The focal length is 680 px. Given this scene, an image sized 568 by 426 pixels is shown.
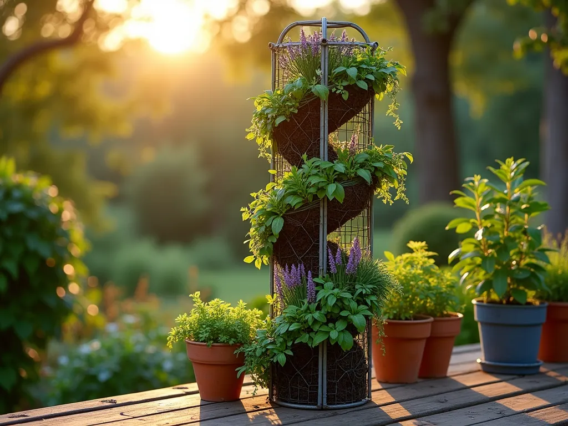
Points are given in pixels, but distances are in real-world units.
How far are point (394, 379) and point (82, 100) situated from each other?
10463mm

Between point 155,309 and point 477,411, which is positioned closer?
point 477,411

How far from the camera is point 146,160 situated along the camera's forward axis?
15.2 meters

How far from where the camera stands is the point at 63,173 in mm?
13891

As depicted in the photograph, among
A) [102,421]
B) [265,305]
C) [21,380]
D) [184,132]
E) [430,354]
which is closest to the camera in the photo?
[102,421]

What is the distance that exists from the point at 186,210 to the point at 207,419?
78.5 feet

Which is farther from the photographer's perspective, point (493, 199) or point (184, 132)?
point (184, 132)

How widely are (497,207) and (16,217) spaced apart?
10.2 feet

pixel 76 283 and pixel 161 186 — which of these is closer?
pixel 76 283

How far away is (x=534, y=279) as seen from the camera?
3822 mm

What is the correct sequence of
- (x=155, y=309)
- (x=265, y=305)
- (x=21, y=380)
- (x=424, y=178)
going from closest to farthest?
(x=21, y=380), (x=265, y=305), (x=155, y=309), (x=424, y=178)

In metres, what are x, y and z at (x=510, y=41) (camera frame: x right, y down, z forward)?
(5.59, -4.23, 16.84)

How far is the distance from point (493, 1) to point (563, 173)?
268 inches

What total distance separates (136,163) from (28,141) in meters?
4.35

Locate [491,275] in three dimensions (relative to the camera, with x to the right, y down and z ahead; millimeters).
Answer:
(1188, 358, 3908)

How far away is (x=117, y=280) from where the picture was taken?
60.3 ft

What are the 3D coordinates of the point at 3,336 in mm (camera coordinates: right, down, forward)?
(-1979, 875, 4809)

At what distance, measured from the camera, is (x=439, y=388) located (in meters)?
3.53

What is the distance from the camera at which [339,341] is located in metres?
2.96

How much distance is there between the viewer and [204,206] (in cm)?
2684

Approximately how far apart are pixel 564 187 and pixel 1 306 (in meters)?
7.66

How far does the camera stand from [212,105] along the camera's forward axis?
32781 millimetres

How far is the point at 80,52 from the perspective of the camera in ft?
41.4
